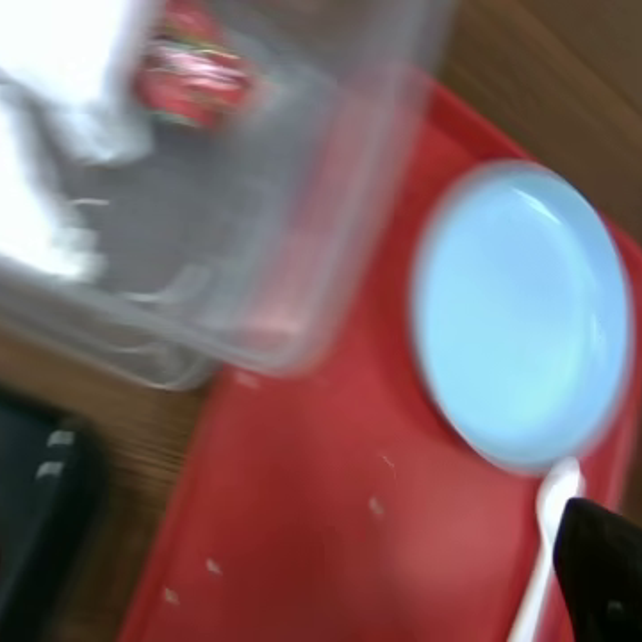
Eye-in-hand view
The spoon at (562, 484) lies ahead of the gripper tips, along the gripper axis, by 22 centimetres.
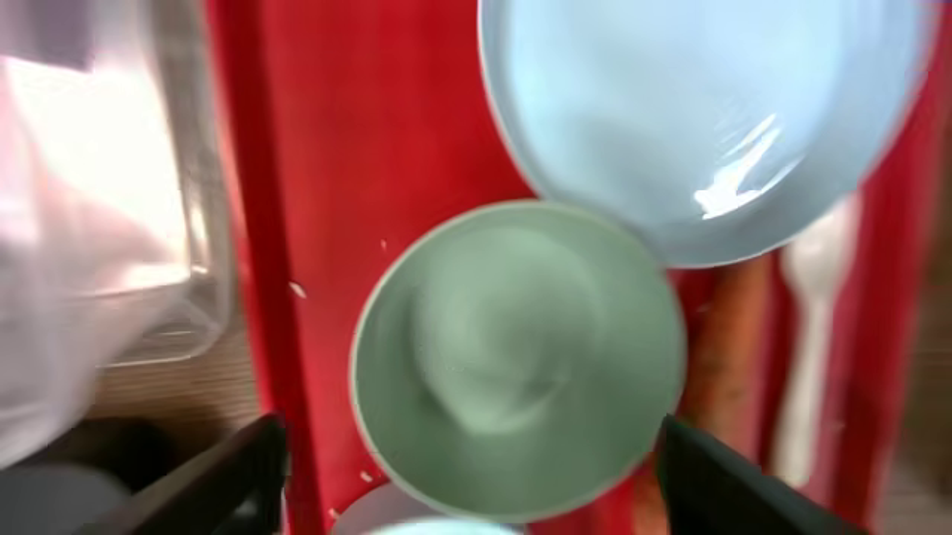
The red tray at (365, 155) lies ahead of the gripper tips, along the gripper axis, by 13 centimetres.
